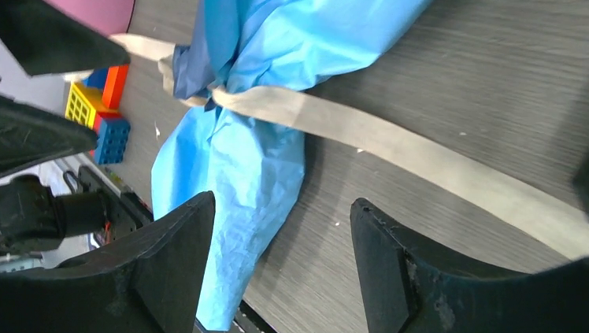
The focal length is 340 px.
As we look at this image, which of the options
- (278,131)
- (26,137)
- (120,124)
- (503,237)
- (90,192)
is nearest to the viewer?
(26,137)

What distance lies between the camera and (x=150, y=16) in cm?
41.7

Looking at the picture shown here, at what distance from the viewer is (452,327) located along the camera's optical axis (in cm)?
6.1

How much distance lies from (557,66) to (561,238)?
92mm

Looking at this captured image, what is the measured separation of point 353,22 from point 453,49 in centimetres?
7.9

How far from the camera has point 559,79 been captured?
181 millimetres

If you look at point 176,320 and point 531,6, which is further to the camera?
point 531,6

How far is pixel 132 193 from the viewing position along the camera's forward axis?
0.481m

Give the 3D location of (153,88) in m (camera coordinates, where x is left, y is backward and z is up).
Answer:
(0.178, -0.422, 0.098)

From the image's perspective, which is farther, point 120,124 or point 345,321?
point 120,124

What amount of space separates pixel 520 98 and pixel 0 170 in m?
0.285

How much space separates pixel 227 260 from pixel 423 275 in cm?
19.6

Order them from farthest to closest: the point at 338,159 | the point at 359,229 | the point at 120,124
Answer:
the point at 120,124
the point at 338,159
the point at 359,229

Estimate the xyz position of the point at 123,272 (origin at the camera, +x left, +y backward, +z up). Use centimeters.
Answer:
(3.4, -6.7, -2.1)

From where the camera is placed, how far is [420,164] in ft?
0.749

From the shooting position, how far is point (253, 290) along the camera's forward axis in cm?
33.2

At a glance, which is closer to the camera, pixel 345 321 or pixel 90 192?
pixel 345 321

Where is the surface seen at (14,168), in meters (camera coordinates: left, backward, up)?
(0.147, -0.174, -0.001)

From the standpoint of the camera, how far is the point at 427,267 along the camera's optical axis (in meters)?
0.072

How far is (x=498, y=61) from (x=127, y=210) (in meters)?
0.461

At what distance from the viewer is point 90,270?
6.3 cm

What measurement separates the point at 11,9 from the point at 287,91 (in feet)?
0.595

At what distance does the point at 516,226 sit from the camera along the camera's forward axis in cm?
19.7
